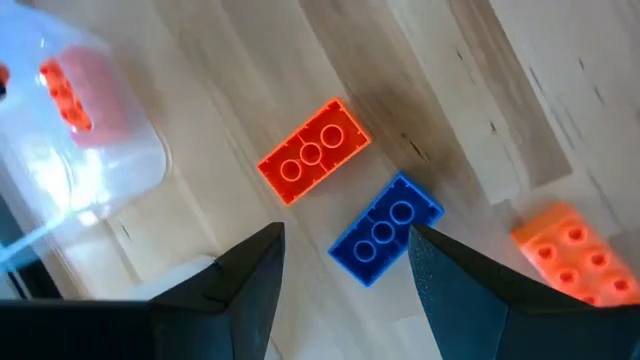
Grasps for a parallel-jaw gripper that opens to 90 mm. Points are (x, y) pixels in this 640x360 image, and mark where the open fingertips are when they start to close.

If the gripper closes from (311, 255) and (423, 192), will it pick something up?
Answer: No

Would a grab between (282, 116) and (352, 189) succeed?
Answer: Yes

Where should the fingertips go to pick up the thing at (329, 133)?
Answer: [[291, 117], [346, 185]]

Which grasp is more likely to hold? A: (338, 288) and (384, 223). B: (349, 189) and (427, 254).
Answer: B

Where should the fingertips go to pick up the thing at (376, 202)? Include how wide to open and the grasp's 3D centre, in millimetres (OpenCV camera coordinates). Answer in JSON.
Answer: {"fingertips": [[351, 194], [420, 253]], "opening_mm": 55, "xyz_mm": [39, 25, 199]}

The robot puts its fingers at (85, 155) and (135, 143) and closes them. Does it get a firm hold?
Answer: No

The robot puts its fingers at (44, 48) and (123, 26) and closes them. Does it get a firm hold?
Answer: No

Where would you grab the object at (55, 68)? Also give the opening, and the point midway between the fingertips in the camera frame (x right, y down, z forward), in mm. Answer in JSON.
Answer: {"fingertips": [[61, 46], [127, 141]], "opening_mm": 87, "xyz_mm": [-169, -66, 238]}

